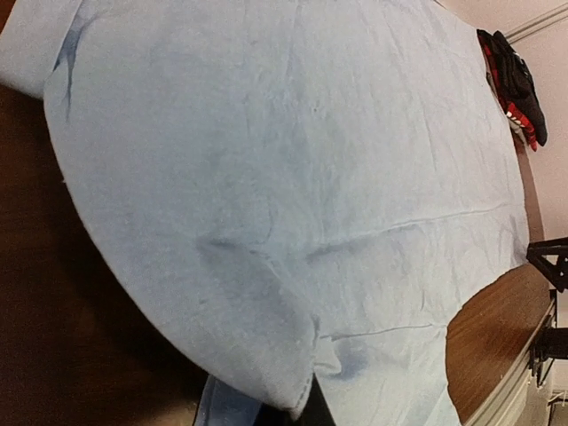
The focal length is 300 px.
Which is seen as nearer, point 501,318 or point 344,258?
point 344,258

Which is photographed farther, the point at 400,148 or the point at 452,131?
the point at 452,131

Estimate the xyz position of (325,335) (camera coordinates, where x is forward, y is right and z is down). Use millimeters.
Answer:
(162, 19, 65)

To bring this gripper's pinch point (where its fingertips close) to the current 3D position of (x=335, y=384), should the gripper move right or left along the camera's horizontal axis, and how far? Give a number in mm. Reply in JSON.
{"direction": "right", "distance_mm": 25}

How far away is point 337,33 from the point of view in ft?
0.723

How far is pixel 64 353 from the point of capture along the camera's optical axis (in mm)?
95

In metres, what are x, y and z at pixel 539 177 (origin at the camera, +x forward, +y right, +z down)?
(0.577, 0.629, -0.113)

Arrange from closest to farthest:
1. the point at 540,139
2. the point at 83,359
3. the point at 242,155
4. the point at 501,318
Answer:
1. the point at 83,359
2. the point at 242,155
3. the point at 501,318
4. the point at 540,139

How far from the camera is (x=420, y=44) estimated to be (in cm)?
30.7

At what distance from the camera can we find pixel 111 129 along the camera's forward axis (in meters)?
0.114

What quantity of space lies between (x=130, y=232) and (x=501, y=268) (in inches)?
16.30

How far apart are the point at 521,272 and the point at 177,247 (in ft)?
1.688

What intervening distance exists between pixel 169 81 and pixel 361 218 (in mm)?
144

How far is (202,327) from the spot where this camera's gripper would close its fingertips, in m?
0.048

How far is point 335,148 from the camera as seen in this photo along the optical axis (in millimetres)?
194

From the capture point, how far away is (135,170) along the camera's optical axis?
11.9 centimetres

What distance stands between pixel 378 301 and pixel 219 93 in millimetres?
161

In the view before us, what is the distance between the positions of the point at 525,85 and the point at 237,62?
608 millimetres

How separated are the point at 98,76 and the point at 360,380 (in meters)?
0.225

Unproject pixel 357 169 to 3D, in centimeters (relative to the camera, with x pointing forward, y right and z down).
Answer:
(20.2, 4.5, -3.7)

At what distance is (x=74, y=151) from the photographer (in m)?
0.104

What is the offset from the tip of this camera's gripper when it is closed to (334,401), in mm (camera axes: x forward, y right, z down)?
(63, 24, 54)

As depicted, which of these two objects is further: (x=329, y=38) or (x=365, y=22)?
(x=365, y=22)

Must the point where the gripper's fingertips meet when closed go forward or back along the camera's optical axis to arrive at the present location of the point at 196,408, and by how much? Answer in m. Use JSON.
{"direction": "forward", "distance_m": 0.028}

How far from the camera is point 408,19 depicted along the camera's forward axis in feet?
1.007

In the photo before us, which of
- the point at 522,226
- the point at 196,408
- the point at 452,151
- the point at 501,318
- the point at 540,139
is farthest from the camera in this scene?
the point at 540,139

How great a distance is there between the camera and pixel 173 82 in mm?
134
